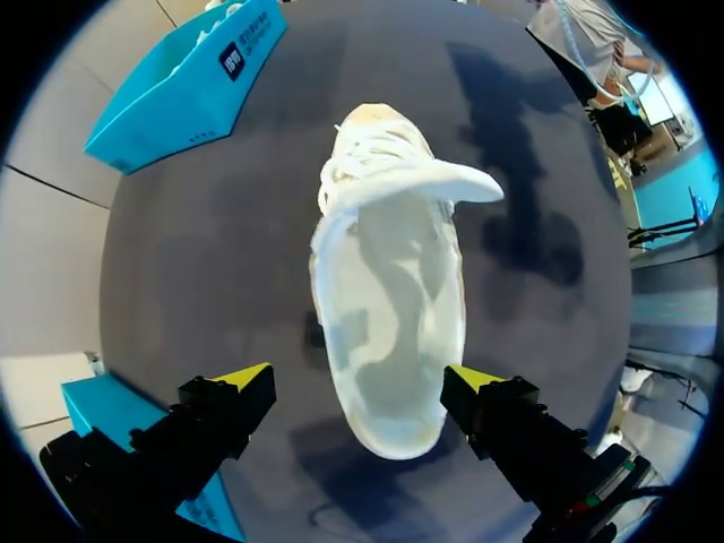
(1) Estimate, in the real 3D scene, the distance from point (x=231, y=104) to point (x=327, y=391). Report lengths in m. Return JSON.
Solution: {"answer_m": 0.388}
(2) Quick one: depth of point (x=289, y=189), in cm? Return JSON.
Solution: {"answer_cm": 24.0}
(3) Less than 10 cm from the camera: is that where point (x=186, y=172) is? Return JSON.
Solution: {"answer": false}
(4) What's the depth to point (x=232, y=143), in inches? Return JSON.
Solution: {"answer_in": 10.0}
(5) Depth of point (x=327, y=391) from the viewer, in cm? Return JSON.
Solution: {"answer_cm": 21.8}
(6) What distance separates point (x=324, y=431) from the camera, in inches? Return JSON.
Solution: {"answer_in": 8.4}
